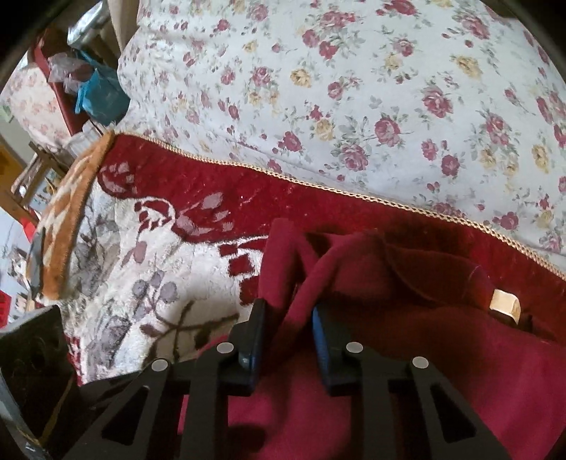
Find the distance between the floral bedspread seen at <354, 88> and the red garment seen at <407, 354>.
1. 0.094 m
2. 0.219 m
3. 0.144 m
4. 0.335 m
2.
quick check: the red garment seen at <407, 354> or the point at <402, 227> closer to cam?
1. the red garment seen at <407, 354>
2. the point at <402, 227>
1.
Could you figure out which of the point at <276, 397> and the patterned blanket seen at <142, 283> is farther away?
1. the point at <276, 397>
2. the patterned blanket seen at <142, 283>
2.
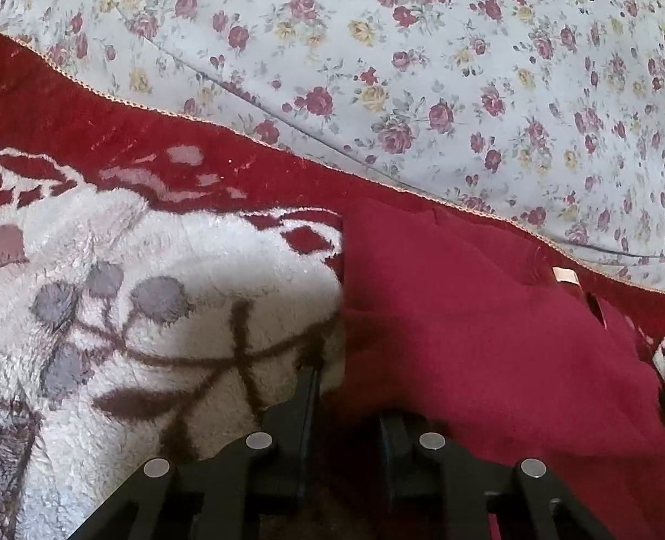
Find the distance between the point at <198, 229> and the pale tag seen at <565, 277>.
1. 0.297 m
2. 0.622 m
1.
quick check: the pale tag seen at <565, 277> or the point at <377, 399> closer to cam?
1. the point at <377, 399>
2. the pale tag seen at <565, 277>
1.
Could you figure out which of the point at <543, 113> and the point at <197, 385> is farther away?
1. the point at <543, 113>
2. the point at <197, 385>
1.
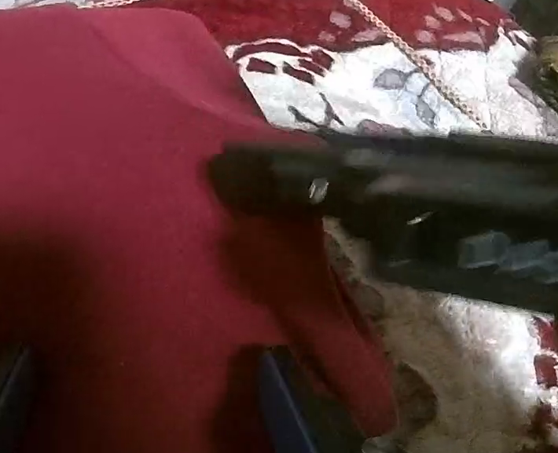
Find the distance between the point at <141, 286> and the dark red garment seen at <26, 214>.
1. 0.038 m
2. 0.023 m
1.
quick check: the point at <32, 246> or the point at <198, 79> closer to cam?
1. the point at <32, 246>
2. the point at <198, 79>
1.
Could you figure out which of the dark red garment seen at <26, 214> and the point at <392, 32> is farther away?
1. the dark red garment seen at <26, 214>
2. the point at <392, 32>
2.
